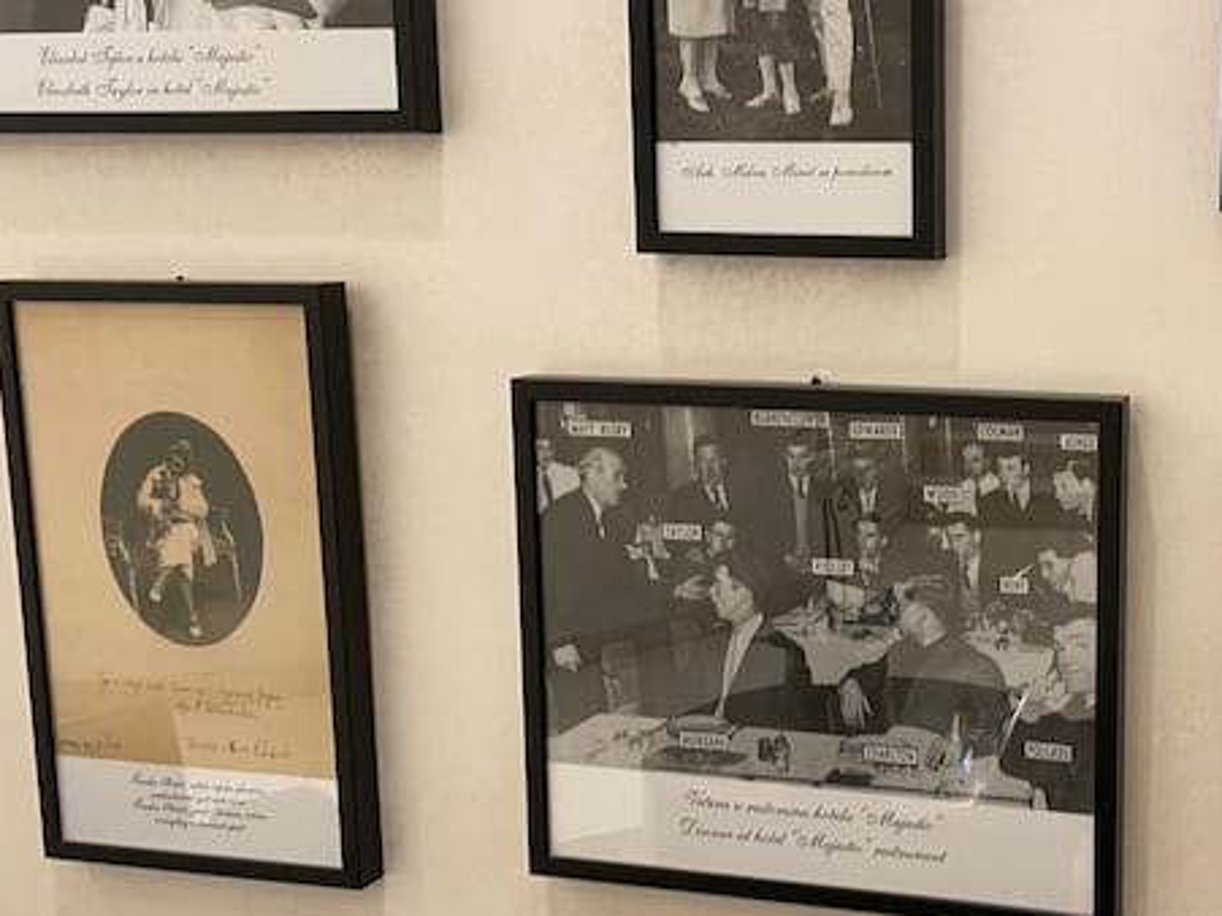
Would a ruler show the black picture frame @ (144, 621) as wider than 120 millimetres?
Yep.
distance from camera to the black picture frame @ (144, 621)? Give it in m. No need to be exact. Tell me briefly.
The camera is separated from the black picture frame @ (144, 621) by 1.78 metres.
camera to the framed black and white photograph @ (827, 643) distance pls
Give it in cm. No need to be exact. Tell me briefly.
The camera sees the framed black and white photograph @ (827, 643) at a depth of 164 centimetres.
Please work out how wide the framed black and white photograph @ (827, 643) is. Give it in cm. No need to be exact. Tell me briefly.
The estimated width of the framed black and white photograph @ (827, 643) is 42 centimetres.
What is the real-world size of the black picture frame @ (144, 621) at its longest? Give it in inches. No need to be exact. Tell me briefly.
Measured along its longest side, the black picture frame @ (144, 621) is about 17 inches.
